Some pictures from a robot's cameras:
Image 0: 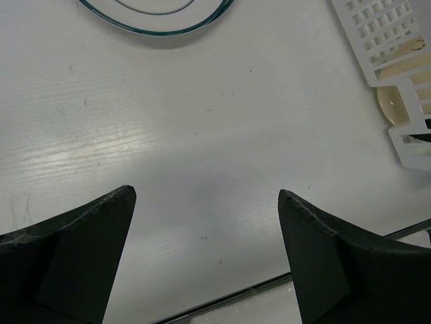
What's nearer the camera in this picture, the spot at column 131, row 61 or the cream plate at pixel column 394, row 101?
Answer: spot at column 131, row 61
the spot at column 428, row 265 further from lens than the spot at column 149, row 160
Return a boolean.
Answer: False
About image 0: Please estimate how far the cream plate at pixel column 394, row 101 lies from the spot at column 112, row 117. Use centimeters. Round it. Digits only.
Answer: 38
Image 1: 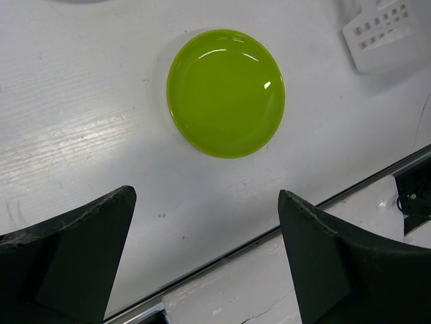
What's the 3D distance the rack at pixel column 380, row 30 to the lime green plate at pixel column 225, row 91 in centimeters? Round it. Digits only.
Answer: 27
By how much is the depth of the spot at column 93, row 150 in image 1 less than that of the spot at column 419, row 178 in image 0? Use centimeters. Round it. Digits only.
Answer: 14
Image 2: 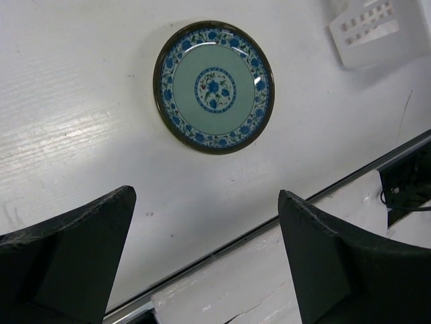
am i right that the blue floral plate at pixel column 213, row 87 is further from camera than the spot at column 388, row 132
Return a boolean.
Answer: False
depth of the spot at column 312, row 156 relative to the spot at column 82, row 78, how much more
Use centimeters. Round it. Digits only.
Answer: 12
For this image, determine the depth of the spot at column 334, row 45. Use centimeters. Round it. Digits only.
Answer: 39
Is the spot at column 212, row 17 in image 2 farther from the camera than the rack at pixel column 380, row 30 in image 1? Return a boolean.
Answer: False
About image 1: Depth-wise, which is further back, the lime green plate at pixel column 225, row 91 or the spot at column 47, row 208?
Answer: lime green plate at pixel column 225, row 91
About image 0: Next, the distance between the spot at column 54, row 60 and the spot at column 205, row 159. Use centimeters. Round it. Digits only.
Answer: 20
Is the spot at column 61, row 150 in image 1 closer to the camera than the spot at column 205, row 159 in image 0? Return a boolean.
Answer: True
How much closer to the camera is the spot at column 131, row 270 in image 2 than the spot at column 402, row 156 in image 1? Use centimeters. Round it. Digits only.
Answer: 13
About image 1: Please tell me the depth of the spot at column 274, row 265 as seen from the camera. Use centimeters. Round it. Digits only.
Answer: 37
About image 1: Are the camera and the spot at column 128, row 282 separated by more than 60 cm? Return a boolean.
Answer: False
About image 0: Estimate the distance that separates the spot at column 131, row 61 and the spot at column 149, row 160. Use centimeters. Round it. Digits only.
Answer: 12
